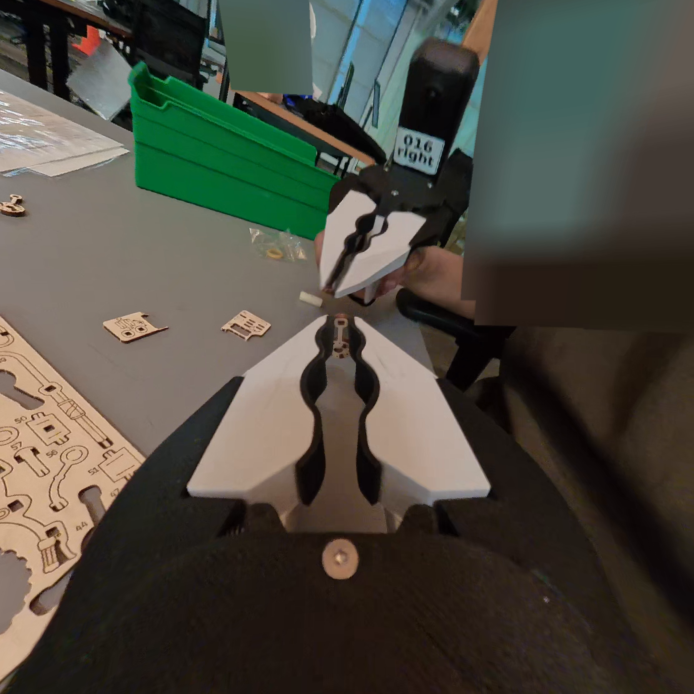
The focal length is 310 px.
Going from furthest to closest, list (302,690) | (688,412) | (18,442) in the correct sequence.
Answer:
(688,412) → (18,442) → (302,690)

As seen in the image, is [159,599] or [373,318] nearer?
[159,599]

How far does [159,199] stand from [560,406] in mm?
482

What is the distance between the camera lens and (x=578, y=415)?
246 millimetres

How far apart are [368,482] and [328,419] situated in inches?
6.15

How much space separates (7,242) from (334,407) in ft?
0.867

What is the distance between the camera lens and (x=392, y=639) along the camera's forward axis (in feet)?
0.138

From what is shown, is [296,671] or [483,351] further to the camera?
[483,351]

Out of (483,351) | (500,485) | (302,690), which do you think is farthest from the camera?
(483,351)

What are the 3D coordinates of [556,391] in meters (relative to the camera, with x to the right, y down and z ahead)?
(0.182, 0.038, 0.270)

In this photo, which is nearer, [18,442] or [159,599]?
[159,599]

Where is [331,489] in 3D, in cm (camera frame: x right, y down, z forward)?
(-1.0, 8.7, 18.8)

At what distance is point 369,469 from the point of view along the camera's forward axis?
2.87 inches

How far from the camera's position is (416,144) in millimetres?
246

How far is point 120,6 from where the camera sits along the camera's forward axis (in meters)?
2.323

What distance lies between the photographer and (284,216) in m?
0.456

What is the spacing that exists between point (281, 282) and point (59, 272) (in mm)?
187

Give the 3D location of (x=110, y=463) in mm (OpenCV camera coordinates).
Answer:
(-111, 55, 145)

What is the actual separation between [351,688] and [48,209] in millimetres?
382

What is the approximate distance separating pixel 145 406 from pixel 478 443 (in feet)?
0.586

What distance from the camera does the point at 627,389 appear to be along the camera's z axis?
226mm

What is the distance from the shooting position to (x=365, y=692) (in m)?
0.038

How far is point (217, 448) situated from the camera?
2.86 inches
